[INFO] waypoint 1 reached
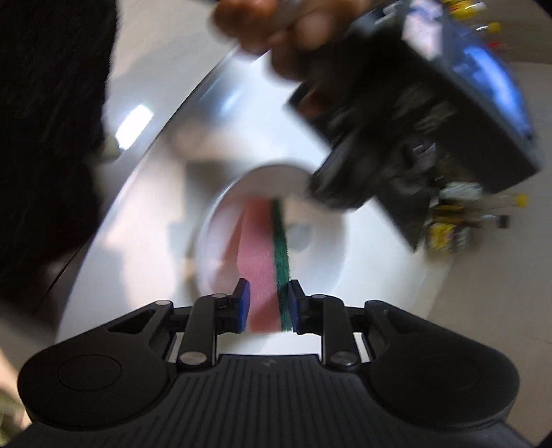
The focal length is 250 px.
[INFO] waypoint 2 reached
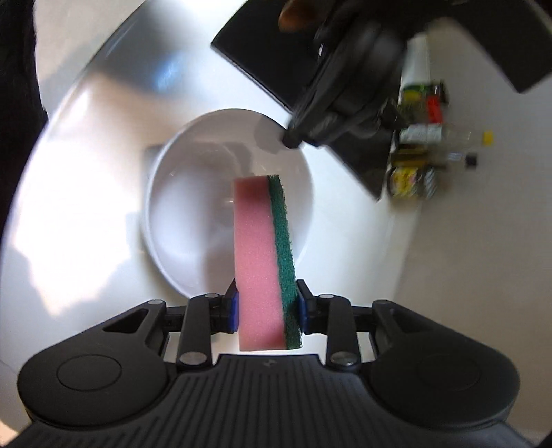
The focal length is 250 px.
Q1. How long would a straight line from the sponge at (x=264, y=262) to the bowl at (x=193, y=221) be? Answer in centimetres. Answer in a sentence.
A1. The segment joining the sponge at (x=264, y=262) and the bowl at (x=193, y=221) has a length of 16.0 cm.

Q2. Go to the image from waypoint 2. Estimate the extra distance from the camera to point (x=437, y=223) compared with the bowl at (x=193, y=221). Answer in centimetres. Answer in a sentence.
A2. Depth-wise, point (x=437, y=223) exceeds the bowl at (x=193, y=221) by 23.9 cm.

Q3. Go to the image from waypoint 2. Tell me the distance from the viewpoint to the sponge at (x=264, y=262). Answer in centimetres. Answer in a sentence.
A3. Along the camera's viewing axis, the sponge at (x=264, y=262) is 13.1 cm out.

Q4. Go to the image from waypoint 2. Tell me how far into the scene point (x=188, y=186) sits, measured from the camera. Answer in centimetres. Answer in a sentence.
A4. Measured from the camera, point (x=188, y=186) is 25.8 cm away.

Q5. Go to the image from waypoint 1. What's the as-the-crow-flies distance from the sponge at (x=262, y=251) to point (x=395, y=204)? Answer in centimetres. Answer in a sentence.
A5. The vector from the sponge at (x=262, y=251) to point (x=395, y=204) has a length of 33.5 cm.

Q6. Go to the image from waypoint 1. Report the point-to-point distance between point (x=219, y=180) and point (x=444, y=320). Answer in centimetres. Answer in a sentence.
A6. A straight line from point (x=219, y=180) to point (x=444, y=320) would be 58.8 cm long.

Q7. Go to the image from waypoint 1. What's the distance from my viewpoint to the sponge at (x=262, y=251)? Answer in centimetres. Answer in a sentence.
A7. The photo places the sponge at (x=262, y=251) at a depth of 15.3 cm.

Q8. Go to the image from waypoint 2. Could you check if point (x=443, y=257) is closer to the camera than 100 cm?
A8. yes

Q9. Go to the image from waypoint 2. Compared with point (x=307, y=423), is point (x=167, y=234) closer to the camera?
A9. no

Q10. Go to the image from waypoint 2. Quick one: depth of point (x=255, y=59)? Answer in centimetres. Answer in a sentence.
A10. The distance between the lens and point (x=255, y=59) is 28.6 cm.

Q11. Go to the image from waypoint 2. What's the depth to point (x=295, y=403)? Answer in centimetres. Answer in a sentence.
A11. From the lens, point (x=295, y=403) is about 4.2 cm away.

